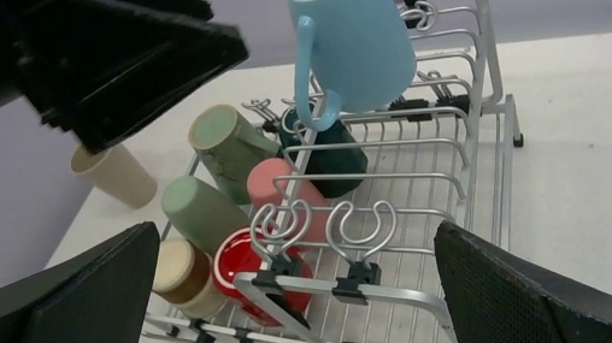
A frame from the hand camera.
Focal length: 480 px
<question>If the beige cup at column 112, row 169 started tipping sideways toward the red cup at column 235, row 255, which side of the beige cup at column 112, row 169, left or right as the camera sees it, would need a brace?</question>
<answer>Right.</answer>
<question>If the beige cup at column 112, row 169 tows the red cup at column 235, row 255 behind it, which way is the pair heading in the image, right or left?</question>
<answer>Left.</answer>
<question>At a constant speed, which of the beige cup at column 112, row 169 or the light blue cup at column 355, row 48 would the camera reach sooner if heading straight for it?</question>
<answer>The light blue cup.</answer>
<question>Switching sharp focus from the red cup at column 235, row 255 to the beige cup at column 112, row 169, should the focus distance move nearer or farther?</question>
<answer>Farther.</answer>
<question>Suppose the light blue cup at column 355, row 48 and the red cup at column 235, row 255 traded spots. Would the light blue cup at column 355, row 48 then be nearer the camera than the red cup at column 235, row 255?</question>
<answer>No.</answer>
